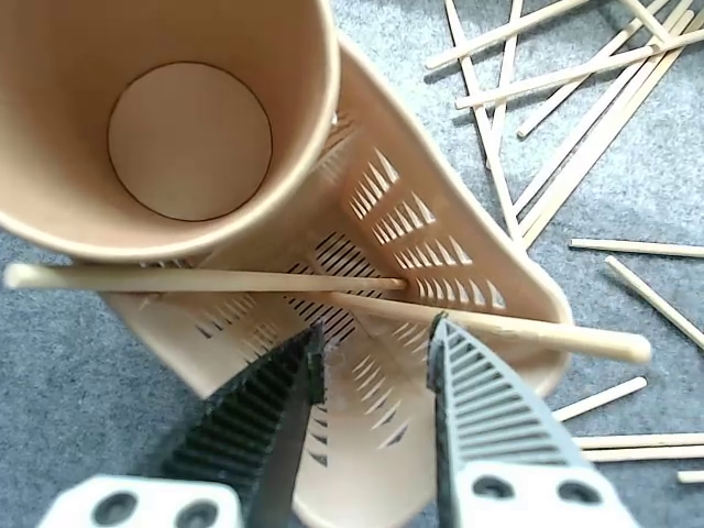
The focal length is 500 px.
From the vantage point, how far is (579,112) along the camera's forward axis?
27.3 centimetres

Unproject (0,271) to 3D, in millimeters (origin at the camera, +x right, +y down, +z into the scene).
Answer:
(-186, 4, 264)

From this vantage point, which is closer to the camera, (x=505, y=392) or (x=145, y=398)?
(x=505, y=392)

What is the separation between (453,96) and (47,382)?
26.4 cm

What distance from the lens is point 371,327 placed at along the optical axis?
0.247 metres

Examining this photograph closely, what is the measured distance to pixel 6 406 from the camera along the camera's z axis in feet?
0.851

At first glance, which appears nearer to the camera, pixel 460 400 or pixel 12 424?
pixel 460 400

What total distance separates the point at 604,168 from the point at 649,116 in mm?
40

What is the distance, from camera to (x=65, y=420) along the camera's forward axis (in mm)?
259

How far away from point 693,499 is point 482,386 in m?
0.239

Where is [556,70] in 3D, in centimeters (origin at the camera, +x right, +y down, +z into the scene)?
(11.2, -10.6, 27.4)

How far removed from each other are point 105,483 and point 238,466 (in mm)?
21

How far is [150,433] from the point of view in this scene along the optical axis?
25.9 centimetres

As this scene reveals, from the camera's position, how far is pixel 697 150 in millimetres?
271

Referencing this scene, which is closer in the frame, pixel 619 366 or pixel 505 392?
pixel 505 392

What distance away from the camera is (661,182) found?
0.270m

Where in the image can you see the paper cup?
(187, 132)

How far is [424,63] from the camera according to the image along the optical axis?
27.4cm
